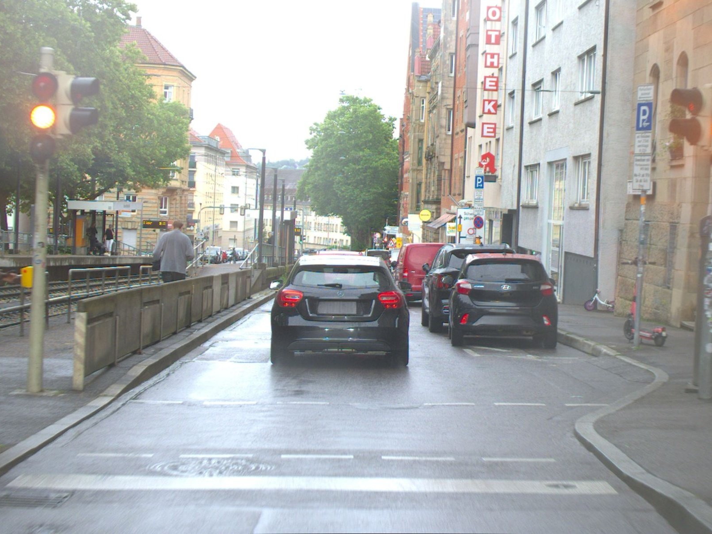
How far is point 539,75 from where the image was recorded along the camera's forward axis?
175 ft

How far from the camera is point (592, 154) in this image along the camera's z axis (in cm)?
4141

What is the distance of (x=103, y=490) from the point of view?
337 inches

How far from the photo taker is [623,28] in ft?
120

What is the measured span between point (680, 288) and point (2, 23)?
3097 cm

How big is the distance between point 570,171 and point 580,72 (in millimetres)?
3606

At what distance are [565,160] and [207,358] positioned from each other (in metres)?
28.8

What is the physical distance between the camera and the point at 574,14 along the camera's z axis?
46035 mm

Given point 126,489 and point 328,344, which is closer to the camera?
point 126,489

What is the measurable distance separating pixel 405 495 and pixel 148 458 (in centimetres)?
199

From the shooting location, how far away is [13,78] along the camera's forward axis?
5659 centimetres

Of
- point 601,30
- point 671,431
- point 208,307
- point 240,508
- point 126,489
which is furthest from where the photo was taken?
point 601,30

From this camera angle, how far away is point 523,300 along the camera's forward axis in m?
23.8

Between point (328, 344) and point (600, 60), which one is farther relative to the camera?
point (600, 60)

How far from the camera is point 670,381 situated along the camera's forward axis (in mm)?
16252

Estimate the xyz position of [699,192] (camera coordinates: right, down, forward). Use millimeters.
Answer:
(6284, -1361, 27792)

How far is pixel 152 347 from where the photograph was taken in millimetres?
18586

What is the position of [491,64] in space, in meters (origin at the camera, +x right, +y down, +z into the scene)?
(6.09, -9.07, 68.54)

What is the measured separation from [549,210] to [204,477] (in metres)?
41.2

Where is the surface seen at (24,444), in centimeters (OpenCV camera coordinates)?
(-217, 116, 999)

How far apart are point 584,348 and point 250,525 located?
51.8 ft

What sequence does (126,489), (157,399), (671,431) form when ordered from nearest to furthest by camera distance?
1. (126,489)
2. (671,431)
3. (157,399)

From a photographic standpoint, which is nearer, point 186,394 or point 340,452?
point 340,452
